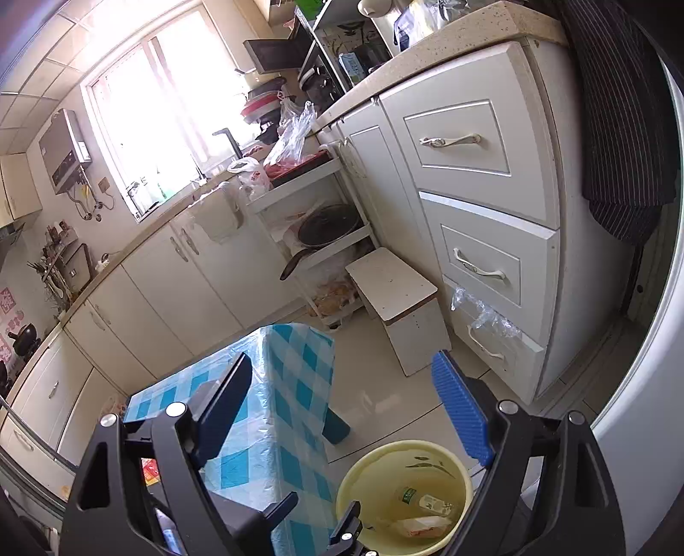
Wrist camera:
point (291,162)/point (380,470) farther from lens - Point (291,162)
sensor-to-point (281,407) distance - 0.382 m
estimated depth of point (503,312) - 0.424 m
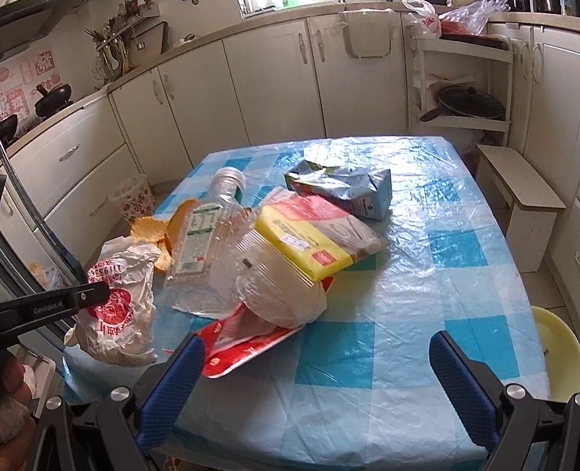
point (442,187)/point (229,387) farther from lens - Point (442,187)
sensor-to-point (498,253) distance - 0.212 m
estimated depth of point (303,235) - 0.224 m
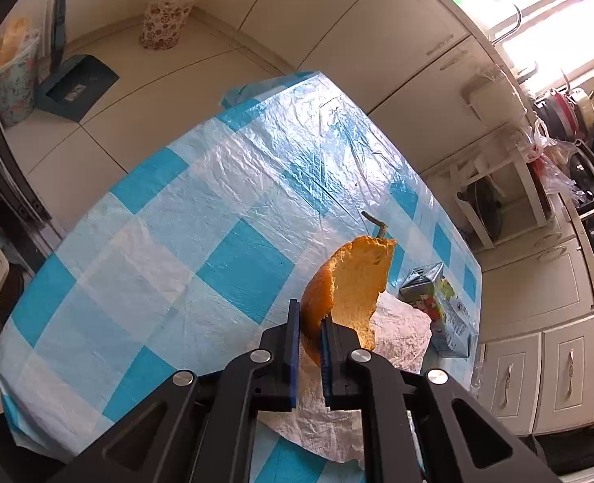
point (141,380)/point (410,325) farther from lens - Point (410,325)
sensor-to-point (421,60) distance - 0.663 m
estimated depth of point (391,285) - 0.250 m
